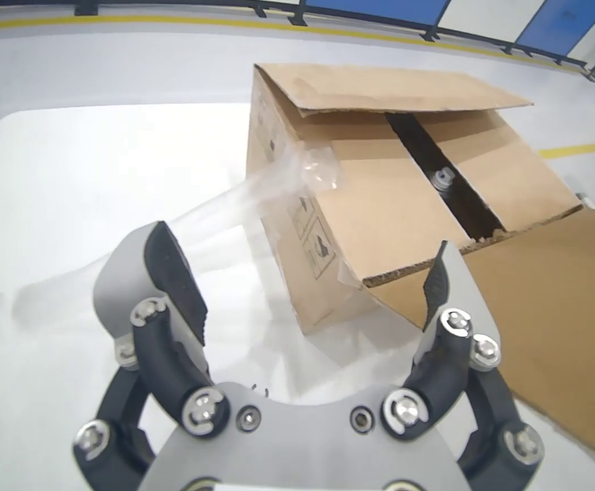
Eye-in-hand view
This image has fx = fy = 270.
<question>Which would the camera see as farther away: the spot at (x=498, y=75) or the spot at (x=167, y=147)?</question>
<answer>spot at (x=498, y=75)</answer>
<question>Measure the straight-line distance from the spot at (x=388, y=25) to the spot at (x=315, y=170). Report lengths in millimeters.</question>
<answer>3041</answer>
<question>Tell me if the spot at (x=315, y=170) is beyond 100 mm from the camera. Yes or no?</question>
<answer>Yes.</answer>
<question>Between the spot at (x=388, y=25) and the spot at (x=49, y=218), which is at greater depth?</question>
<answer>spot at (x=388, y=25)</answer>
<question>How far does the spot at (x=549, y=196) lie from the point of view of this shot in millimeters?</question>
<answer>260</answer>
<question>camera to the spot at (x=114, y=90) distance pls
Report lengths in millimeters.</question>
<answer>1306</answer>
